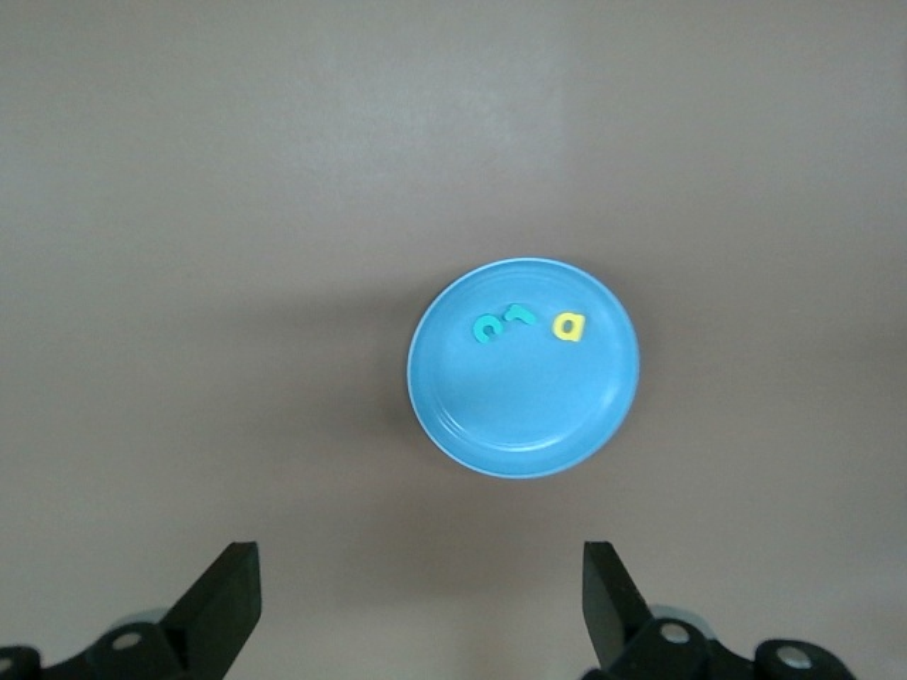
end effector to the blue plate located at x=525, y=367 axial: 12.7 in
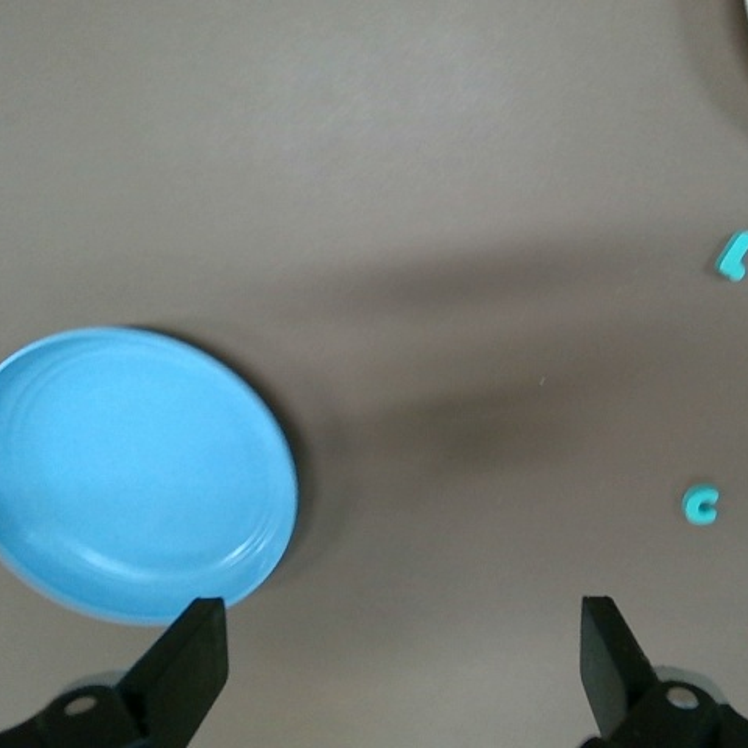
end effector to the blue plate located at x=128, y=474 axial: 8.5 in
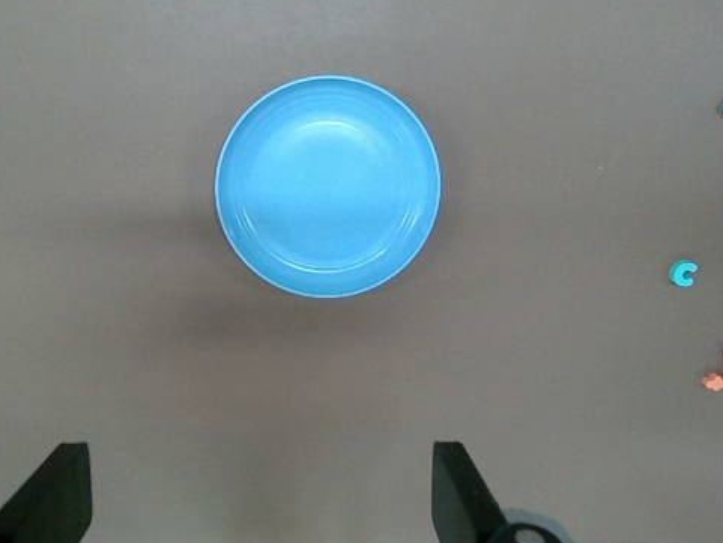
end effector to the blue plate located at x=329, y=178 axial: 14.6 in
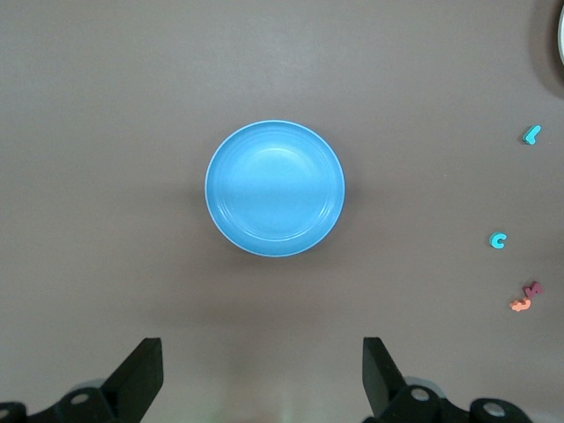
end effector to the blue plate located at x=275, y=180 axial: 13.4 in
